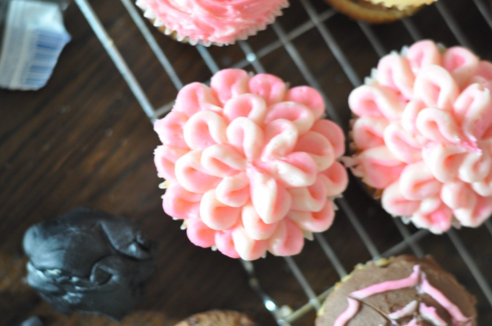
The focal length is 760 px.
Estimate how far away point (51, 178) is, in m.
0.305
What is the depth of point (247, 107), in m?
0.269
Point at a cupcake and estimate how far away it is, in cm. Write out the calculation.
Location: (250, 163)
Edges: (176, 100), (325, 229)
Size in pixels = √((325 − 176)² + (229 − 100)²) = 197 px
Actual size ≈ 6.9 cm
Depth = focal length × actual size / size in pixels = 760 × 6.9 / 197 = 26.6 cm
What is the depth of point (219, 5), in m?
0.259
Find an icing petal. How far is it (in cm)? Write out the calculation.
Location: (441, 127)
Edges: (418, 114), (475, 147)
Size in pixels = √((475 − 418)² + (147 − 114)²) = 66 px
Actual size ≈ 2.3 cm
Depth = focal length × actual size / size in pixels = 760 × 2.3 / 66 = 26.5 cm
